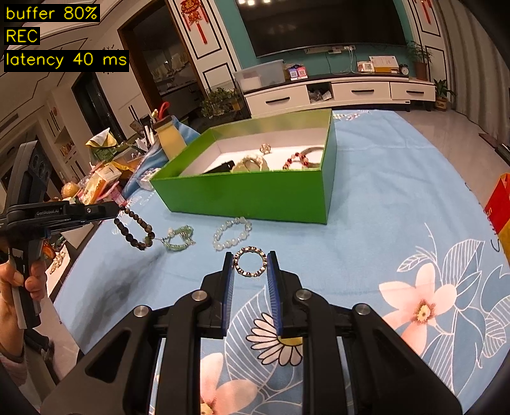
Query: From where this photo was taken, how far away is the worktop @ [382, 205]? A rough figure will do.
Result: 20 centimetres
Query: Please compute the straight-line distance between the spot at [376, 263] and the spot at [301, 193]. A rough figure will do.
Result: 10 centimetres
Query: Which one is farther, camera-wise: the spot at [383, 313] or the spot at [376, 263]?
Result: the spot at [376, 263]
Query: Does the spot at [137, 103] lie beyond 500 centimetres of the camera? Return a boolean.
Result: false
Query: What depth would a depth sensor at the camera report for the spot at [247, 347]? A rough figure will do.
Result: 14 centimetres
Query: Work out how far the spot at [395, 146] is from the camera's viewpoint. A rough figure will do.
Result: 28 centimetres
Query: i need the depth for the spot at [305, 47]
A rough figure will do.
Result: 141 centimetres
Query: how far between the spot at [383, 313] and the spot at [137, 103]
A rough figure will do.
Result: 317 centimetres
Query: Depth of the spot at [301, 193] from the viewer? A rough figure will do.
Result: 19 centimetres
